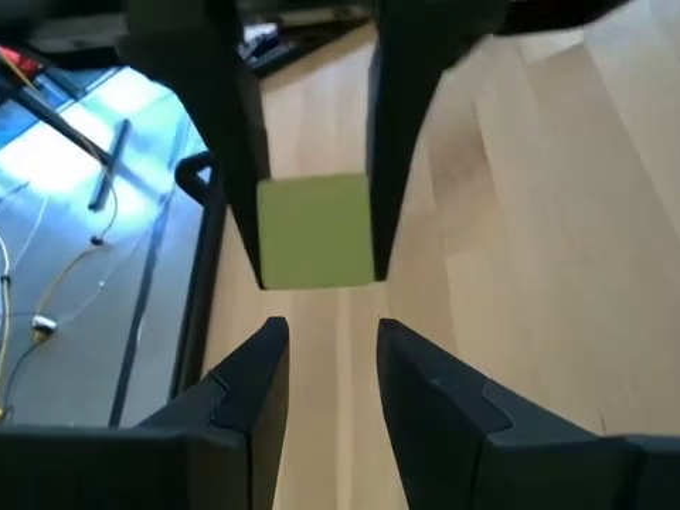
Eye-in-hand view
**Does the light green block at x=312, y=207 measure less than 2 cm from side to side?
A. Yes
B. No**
B. No

